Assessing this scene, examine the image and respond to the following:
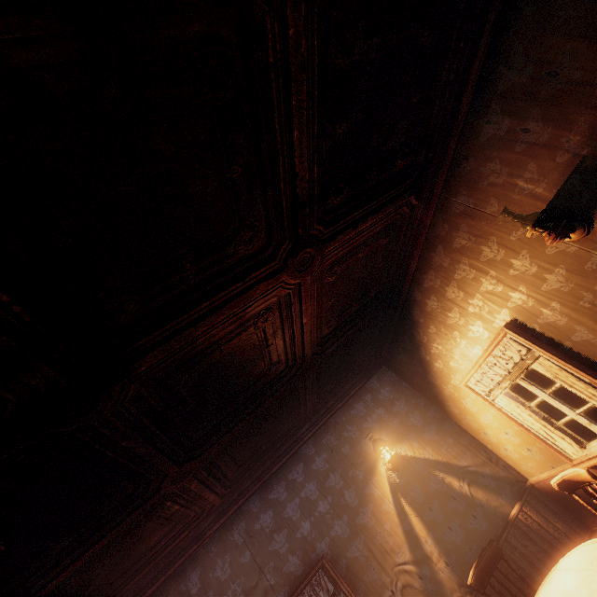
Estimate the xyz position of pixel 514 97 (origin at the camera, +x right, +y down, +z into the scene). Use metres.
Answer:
(1.84, -1.71, 2.54)

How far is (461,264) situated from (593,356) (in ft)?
5.27

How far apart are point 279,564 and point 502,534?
3294mm

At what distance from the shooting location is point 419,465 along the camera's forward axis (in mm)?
5074

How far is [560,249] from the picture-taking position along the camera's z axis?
287 cm

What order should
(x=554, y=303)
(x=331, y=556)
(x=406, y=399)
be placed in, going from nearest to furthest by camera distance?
(x=554, y=303), (x=331, y=556), (x=406, y=399)

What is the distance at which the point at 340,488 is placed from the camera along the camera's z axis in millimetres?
4895

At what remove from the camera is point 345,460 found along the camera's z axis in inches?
203

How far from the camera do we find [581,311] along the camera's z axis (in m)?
3.01

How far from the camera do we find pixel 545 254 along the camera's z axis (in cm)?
298

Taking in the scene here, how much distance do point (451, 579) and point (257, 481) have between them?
119 inches

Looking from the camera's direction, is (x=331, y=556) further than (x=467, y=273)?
Yes

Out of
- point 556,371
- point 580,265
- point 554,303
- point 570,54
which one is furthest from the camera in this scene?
point 556,371

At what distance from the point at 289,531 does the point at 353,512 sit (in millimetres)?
1015

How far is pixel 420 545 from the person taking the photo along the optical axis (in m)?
4.38

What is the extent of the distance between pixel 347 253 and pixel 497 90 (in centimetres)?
188

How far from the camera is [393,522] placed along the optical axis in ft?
15.0

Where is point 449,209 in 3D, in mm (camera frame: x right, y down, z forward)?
(1759, -1040, 3484)

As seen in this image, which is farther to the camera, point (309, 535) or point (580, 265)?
point (309, 535)

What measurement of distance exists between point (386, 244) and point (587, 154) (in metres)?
1.84

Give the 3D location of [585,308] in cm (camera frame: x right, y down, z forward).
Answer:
(285, 10, 297)

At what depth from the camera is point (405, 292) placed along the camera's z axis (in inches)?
181

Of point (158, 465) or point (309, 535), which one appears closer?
point (158, 465)
